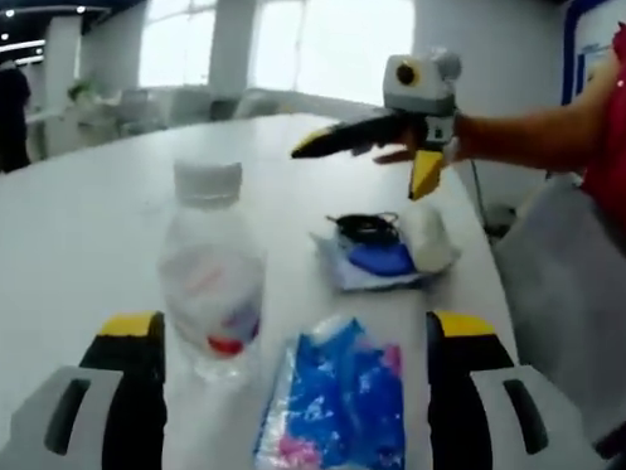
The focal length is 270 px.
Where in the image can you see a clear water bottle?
(210,272)

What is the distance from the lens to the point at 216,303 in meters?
0.122

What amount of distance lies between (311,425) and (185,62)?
3982mm

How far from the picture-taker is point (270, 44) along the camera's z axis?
236.2cm

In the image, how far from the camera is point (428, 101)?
0.224 metres

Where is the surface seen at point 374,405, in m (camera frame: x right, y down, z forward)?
(0.048, 0.129, 0.169)

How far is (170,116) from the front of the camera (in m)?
2.095

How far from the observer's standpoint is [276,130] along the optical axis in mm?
1198

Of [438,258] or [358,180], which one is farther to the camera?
[358,180]

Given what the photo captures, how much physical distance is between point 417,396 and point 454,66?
0.316 m

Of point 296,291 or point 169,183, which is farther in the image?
point 169,183

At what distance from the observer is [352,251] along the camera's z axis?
0.371 m

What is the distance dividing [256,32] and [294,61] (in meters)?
0.620

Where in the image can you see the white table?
(44, 247)

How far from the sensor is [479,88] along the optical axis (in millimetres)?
1776

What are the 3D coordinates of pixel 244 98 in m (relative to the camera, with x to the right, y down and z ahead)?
(-0.391, -0.784, 1.373)

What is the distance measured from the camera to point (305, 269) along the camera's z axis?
335mm

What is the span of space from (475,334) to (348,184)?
58.0 cm

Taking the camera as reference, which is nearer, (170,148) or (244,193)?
(244,193)
